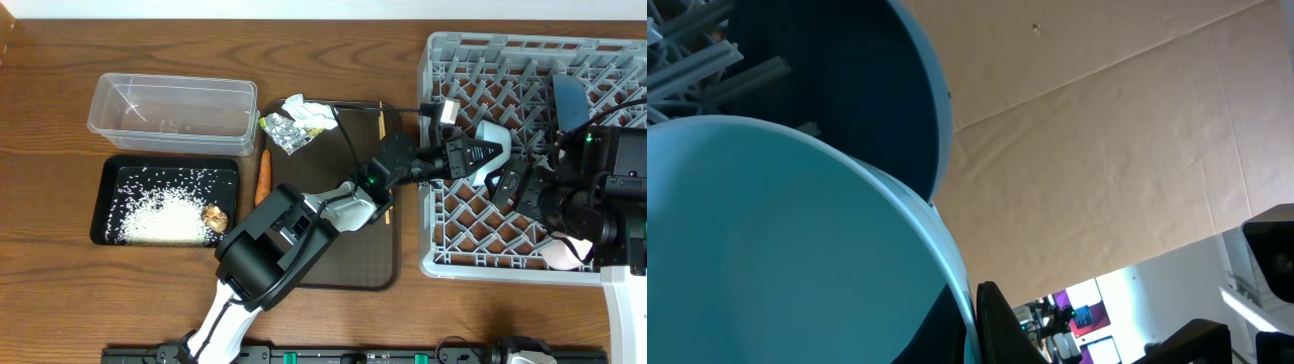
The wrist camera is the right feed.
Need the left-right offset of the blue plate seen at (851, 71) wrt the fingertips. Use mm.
left 83
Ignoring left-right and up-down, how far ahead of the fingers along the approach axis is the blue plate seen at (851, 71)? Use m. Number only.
0.161
